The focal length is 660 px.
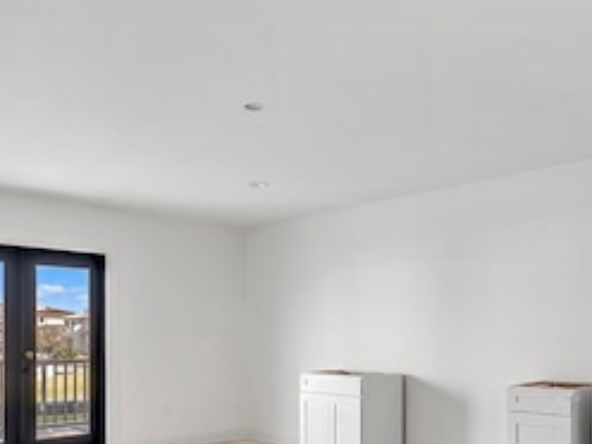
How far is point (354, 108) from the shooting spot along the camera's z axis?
3.82m

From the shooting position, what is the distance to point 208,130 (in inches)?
166

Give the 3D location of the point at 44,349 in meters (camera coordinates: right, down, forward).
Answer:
(-2.32, 1.22, 6.22)

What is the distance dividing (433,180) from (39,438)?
4.24 m

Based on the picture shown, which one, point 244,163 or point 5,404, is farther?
point 5,404

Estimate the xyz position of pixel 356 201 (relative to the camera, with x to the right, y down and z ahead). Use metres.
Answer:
(0.58, -0.15, 6.16)

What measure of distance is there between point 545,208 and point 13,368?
15.6 feet

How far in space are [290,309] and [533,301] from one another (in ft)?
9.44

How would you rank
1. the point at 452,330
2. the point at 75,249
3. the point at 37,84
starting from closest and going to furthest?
1. the point at 37,84
2. the point at 452,330
3. the point at 75,249

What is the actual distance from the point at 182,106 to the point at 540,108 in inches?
78.1

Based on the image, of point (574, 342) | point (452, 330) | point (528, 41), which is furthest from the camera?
point (452, 330)

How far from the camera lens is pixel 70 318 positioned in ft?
21.2

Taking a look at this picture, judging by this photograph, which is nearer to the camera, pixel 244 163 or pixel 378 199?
pixel 244 163

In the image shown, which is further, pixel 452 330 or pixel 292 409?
pixel 292 409

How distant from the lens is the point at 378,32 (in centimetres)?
292

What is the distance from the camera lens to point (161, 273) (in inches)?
275

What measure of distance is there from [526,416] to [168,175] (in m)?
3.21

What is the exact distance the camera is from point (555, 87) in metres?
3.41

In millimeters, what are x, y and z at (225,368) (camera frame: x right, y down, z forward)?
(-776, 1679, 7315)

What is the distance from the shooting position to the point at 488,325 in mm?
5068

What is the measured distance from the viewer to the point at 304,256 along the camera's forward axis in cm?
686

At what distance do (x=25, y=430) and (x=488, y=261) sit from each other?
4366 mm

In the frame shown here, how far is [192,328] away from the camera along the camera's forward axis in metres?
7.12
